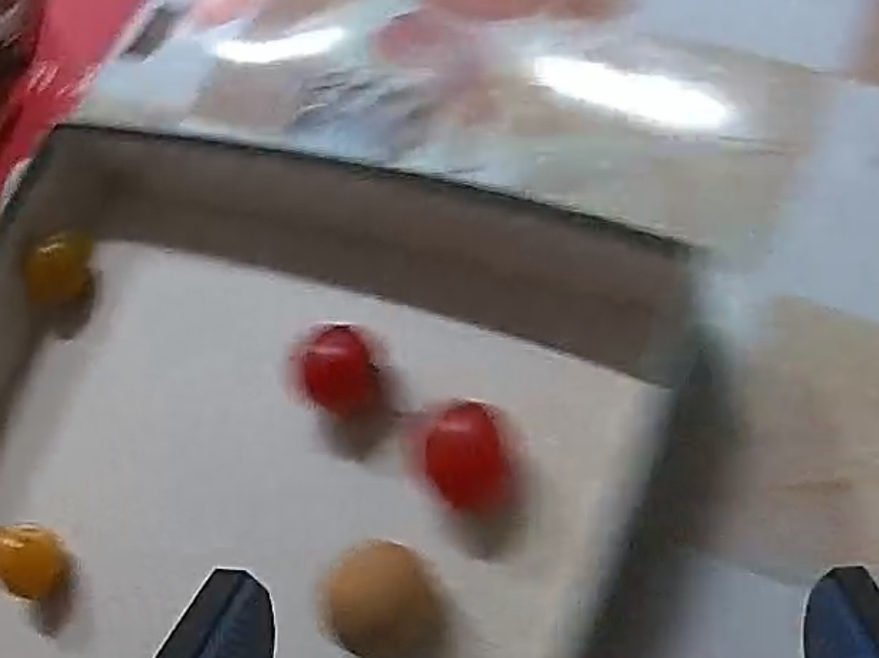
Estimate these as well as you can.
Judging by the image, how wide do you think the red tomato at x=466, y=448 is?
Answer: It measures about 0.019 m.
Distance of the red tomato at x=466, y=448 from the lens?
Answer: Close to 0.186 m.
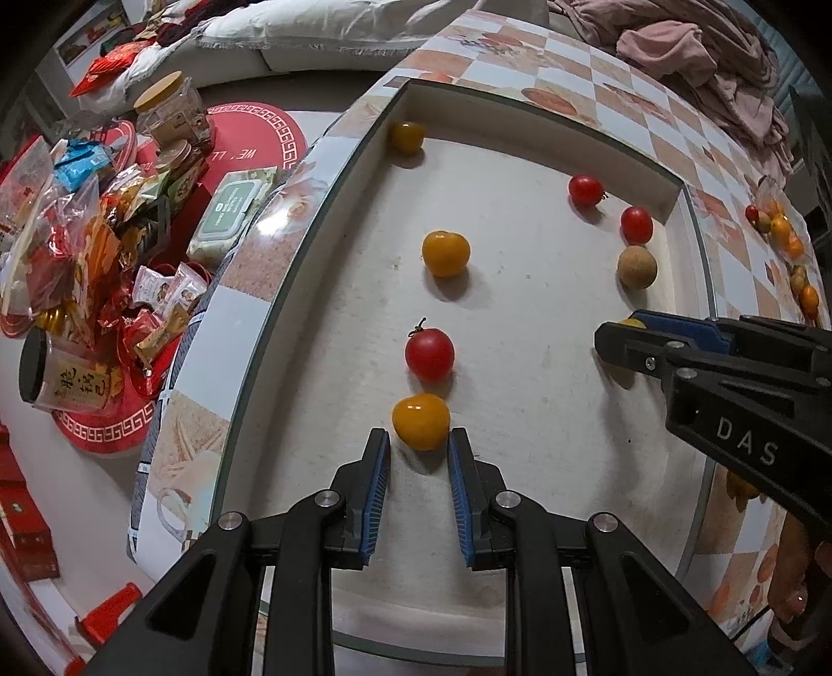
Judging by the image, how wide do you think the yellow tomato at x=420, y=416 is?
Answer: It measures about 0.021 m.
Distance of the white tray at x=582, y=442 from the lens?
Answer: Close to 0.132 m.
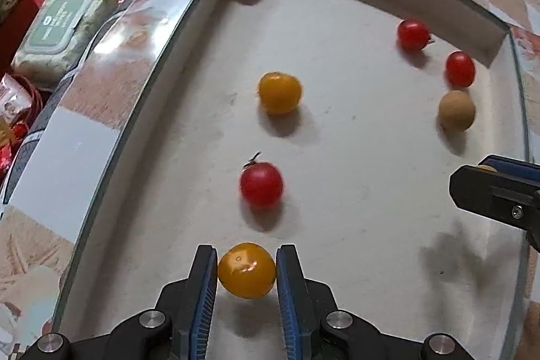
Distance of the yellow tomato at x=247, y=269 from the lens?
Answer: Close to 0.118 m.
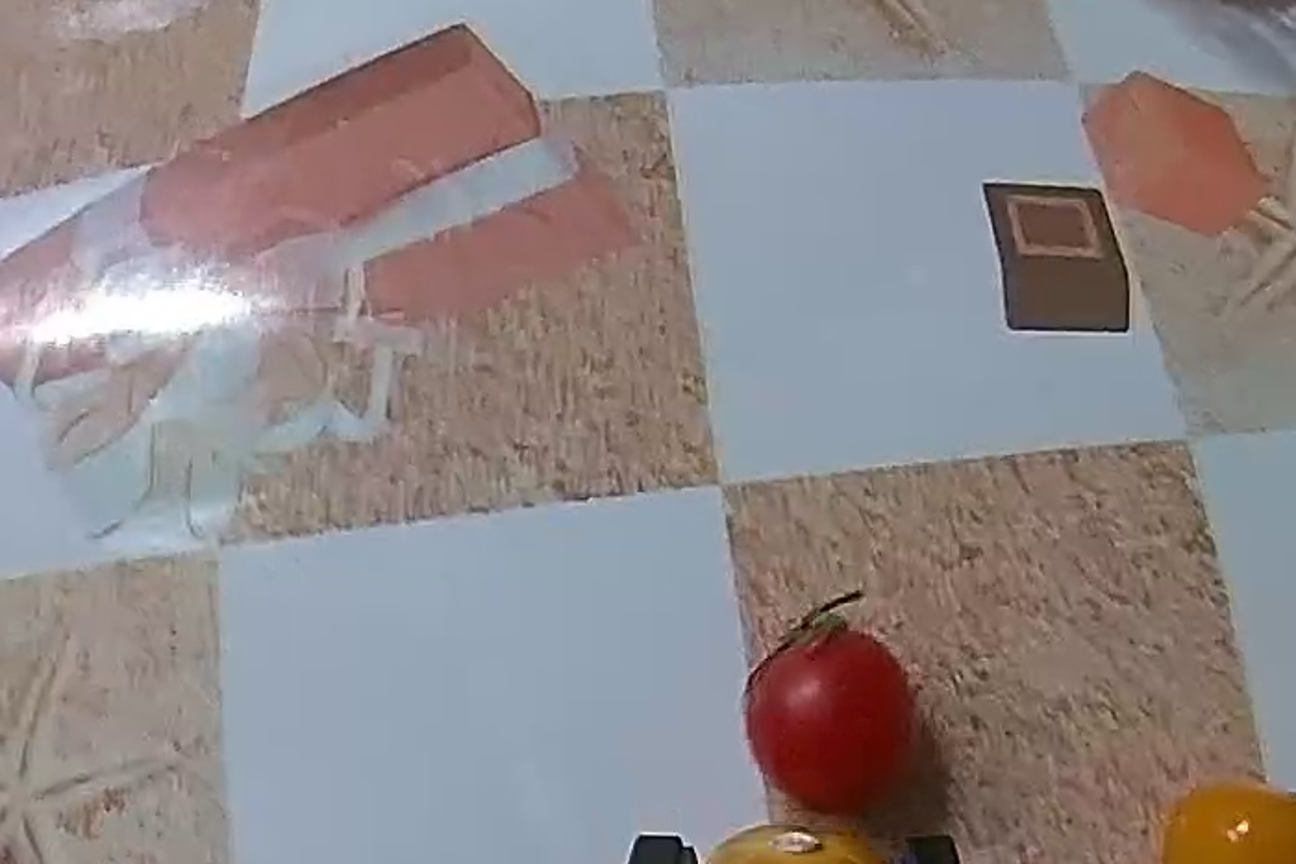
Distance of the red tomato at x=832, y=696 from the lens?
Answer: Close to 0.122 m.
